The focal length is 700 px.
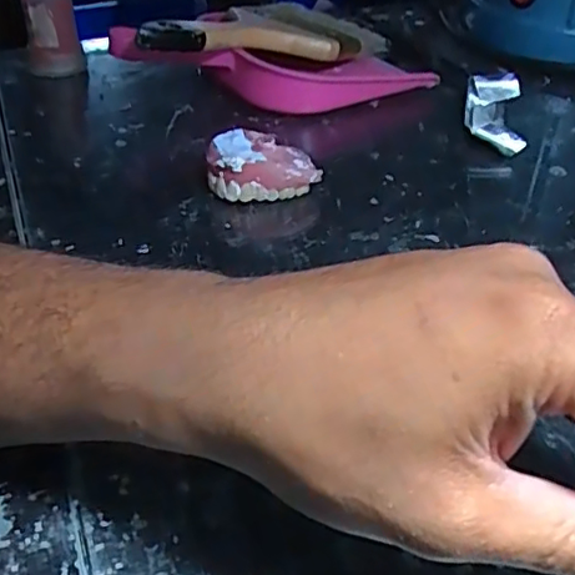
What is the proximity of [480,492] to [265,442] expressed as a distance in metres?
0.049

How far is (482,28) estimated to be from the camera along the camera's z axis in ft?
1.806

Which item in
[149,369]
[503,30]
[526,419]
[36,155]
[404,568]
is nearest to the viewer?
[526,419]

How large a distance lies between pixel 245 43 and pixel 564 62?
238mm

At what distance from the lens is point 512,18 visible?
1.702 feet

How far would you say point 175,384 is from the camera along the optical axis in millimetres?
172

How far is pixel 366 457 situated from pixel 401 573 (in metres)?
0.080

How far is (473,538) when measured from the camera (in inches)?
6.14

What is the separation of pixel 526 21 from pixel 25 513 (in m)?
0.472

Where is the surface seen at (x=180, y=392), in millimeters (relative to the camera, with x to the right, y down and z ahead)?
(-26, 26, 172)

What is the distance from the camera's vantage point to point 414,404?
0.493 feet

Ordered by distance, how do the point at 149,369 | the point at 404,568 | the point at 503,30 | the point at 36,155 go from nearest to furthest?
the point at 149,369 → the point at 404,568 → the point at 36,155 → the point at 503,30

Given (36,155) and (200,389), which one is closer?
(200,389)

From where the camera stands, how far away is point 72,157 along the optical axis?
0.412 m

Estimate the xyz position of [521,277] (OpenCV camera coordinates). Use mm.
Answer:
(52, -2, 156)

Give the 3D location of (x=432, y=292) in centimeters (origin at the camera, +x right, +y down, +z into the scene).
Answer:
(3.3, 0.1, 15.9)

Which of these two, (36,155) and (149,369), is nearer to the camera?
(149,369)

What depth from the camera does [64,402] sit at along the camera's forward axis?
0.193m

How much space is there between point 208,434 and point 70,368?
0.046 metres

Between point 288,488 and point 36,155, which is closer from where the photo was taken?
point 288,488

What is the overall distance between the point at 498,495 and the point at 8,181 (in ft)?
1.076

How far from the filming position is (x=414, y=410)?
0.150 meters

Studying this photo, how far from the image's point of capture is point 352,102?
18.68 inches
